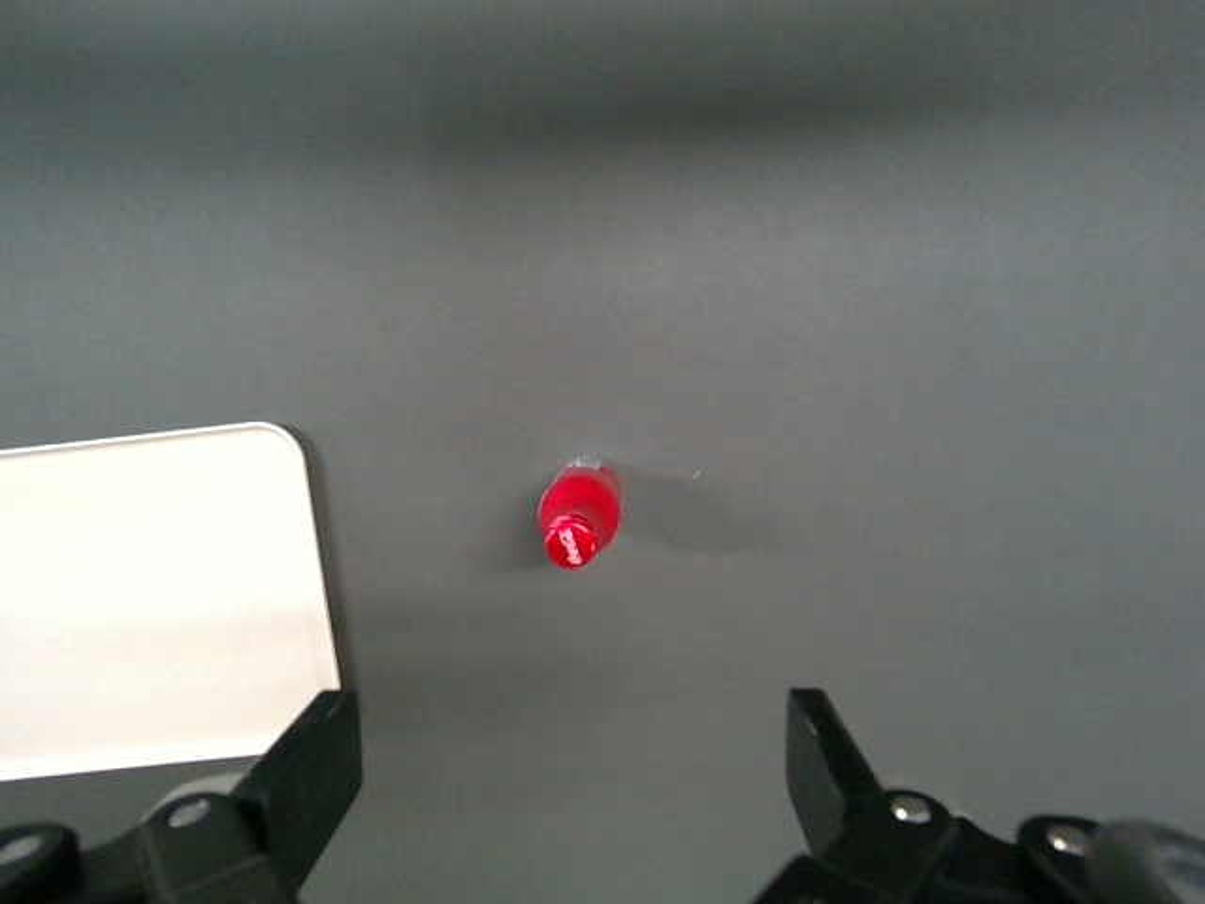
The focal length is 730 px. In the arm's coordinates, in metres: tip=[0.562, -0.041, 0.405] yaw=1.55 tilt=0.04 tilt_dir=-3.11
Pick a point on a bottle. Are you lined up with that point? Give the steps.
Bottle: at (584, 498)
Going straight down, the gripper lands at: (599, 501)
Gap right in the image ≈ -0.009 m
Gap up in the image ≈ 0.003 m
Image right, in the arm's axes = (cos(yaw), sin(yaw)) = (cos(1.55), sin(1.55)) = (0.021, 1.000)
Image up, in the arm's axes = (-sin(yaw), cos(yaw)) = (-1.000, 0.021)
Move = gap right * image right + gap up * image up = -0.009 * (0.021, 1.000) + 0.003 * (-1.000, 0.021) = (-0.003, -0.009) m
New position = tip + move = (0.562, -0.041) + (-0.003, -0.009) = (0.559, -0.050) m
Length of the move = sqrt((-0.003)^2 + (-0.009)^2) = 0.009 m
Lined up (within 0.02 m)? 0.009 < 0.02, so yes
